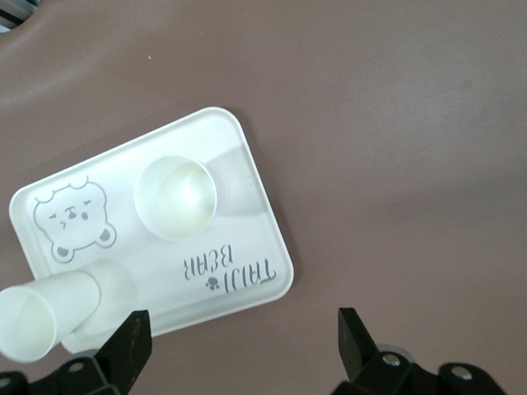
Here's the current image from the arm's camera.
How far do the arm's fingertips sit from the tray at x=248, y=271?
(A) 8 inches
(B) 4 inches
(C) 17 inches
(D) 2 inches
(A)
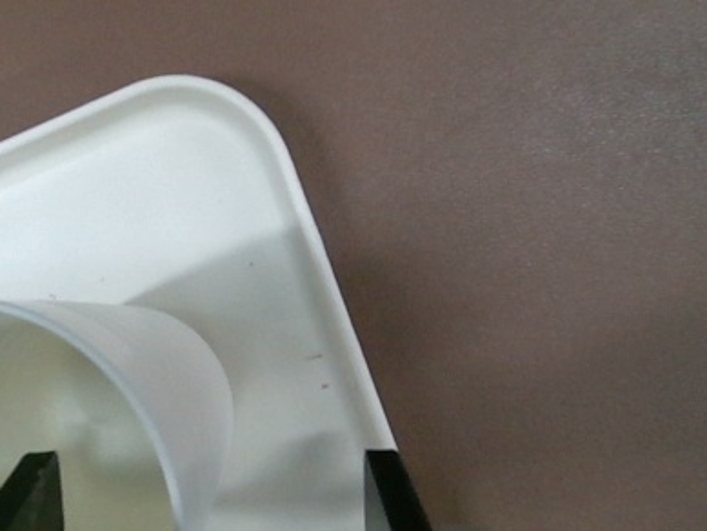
How far do the arm's fingertips sit from the tray at x=37, y=220?
(A) 6 inches
(B) 2 inches
(C) 4 inches
(C)
